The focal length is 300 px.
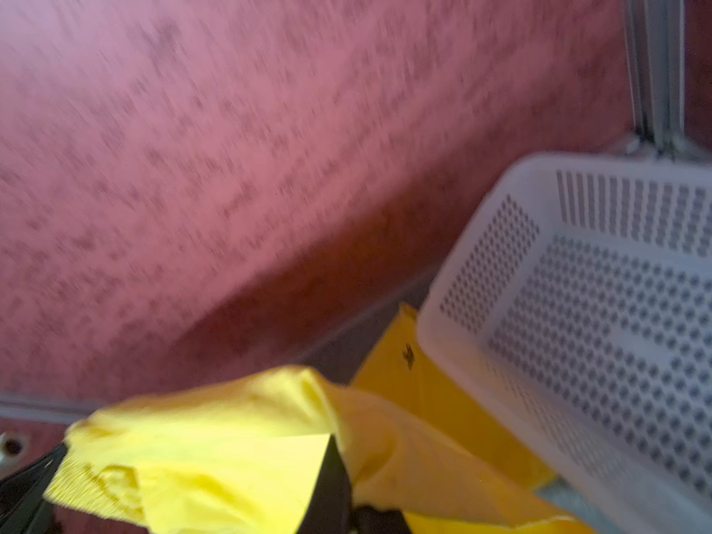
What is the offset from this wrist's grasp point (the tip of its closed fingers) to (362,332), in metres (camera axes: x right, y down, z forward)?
(0.015, 0.071, 0.497)

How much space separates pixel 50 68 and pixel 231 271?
287mm

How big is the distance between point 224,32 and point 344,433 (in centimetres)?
32.1

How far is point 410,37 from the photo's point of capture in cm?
29.5

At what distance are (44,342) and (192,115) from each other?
52.2 centimetres

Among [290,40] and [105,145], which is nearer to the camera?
[290,40]

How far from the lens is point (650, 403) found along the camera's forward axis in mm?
301

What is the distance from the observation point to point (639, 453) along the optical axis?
29.4 centimetres

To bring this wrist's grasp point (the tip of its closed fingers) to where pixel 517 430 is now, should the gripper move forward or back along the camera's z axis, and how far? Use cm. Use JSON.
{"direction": "forward", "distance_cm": 18.2}

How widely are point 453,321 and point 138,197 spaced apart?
0.421 metres

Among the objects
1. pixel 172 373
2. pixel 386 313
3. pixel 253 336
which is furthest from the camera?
pixel 172 373

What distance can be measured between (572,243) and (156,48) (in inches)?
20.09

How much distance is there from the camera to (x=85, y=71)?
260mm

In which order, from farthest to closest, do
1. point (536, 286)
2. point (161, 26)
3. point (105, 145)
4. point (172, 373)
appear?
point (172, 373) > point (536, 286) > point (105, 145) > point (161, 26)

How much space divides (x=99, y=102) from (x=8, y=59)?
6.4cm

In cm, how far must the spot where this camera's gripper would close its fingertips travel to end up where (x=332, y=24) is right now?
31.7

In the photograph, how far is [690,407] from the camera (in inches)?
11.14

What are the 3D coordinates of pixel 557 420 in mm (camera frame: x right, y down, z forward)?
(202, 145, 310)

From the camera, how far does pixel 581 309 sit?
366mm

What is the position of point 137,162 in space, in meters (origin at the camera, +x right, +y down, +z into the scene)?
(-0.245, -0.109, 0.326)

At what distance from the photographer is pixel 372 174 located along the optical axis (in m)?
0.396

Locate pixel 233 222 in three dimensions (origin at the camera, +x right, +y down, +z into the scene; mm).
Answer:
(-169, -57, 407)

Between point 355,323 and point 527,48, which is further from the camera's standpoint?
point 355,323

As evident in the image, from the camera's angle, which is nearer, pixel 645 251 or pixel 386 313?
pixel 645 251

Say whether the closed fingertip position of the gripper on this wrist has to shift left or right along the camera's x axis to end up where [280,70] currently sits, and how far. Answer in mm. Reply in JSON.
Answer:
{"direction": "left", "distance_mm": 72}

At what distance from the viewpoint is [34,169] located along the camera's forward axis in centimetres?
31.0

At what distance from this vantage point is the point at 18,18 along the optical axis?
0.229 metres
